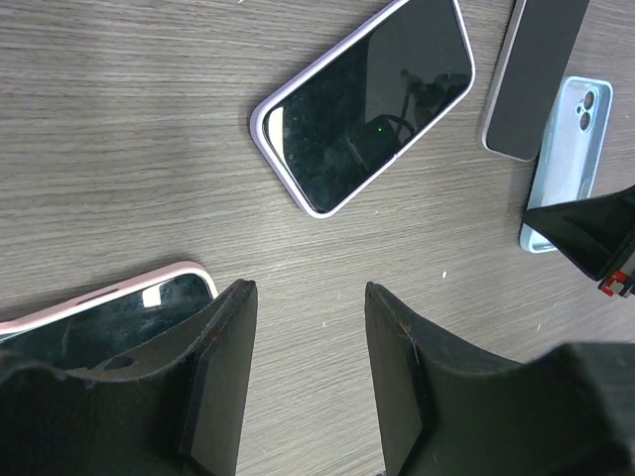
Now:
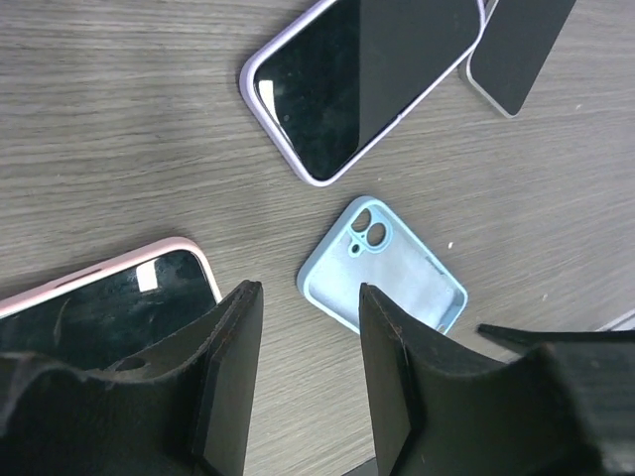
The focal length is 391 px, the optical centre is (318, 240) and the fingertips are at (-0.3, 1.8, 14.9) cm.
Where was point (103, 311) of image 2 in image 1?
[118, 328]
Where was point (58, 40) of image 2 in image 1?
[94, 89]
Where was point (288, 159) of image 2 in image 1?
[291, 192]
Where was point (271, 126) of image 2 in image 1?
[276, 163]
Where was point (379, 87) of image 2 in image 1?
[377, 129]
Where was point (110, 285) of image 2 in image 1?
[126, 303]
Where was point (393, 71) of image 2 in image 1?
[391, 115]
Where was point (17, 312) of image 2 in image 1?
[41, 326]
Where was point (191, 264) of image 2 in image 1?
[200, 286]
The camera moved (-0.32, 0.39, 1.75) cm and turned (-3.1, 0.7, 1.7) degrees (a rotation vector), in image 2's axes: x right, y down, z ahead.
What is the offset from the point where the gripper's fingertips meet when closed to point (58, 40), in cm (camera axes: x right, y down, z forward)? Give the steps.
Match in image 1: (94, 89)
Lens distortion: small
Corrected for the turn = (94, 89) rotated by (3.1, -0.7, -1.7) degrees = (78, 70)
Shift in y = 70 - 40 = 30 px
Pixels from centre = 70 - 240 = -170 px
Depth = (focal length * move down - pixels from centre * move ahead) / shift = (391 * 0.39 - (-170) * 1.75) / 30 = (152.49 - (-297.5)) / 30 = 449.99 / 30 = 15.0 cm
Right of the camera: about -10.1 cm
Down from the camera: about -7.8 cm
Offset = (right, down, depth) - fingertips = (-10.1, -7.8, 15.0) - (-0.3, 1.8, 14.9) = (-9.8, -9.6, 0.1) cm
Would closing now pinch that exact spot? no
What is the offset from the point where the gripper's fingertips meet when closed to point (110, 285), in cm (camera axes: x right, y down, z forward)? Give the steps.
Match in image 1: (126, 303)
Lens distortion: small
Corrected for the turn = (126, 303) rotated by (3.1, -0.7, -1.7) degrees = (123, 287)
Shift in x = 123 - 110 = 13 px
Pixels from centre = 123 - 318 = -195 px
Depth = (focal length * move right - pixels from centre * move ahead) / shift = (391 * (-0.32) - (-195) * 1.75) / 13 = (-125.12 - (-341.25)) / 13 = 216.13 / 13 = 16.6 cm
Right of the camera = (x - centre x) * depth / focal length = (110 - 318) * 16.6 / 391 = -8.8 cm
Down from the camera = (y - centre y) * depth / focal length = (285 - 240) * 16.6 / 391 = 1.9 cm
Offset = (right, down, depth) - fingertips = (-8.8, 1.9, 16.6) - (-0.3, 1.8, 14.9) = (-8.5, 0.1, 1.7) cm
Would closing now pinch that exact spot? no
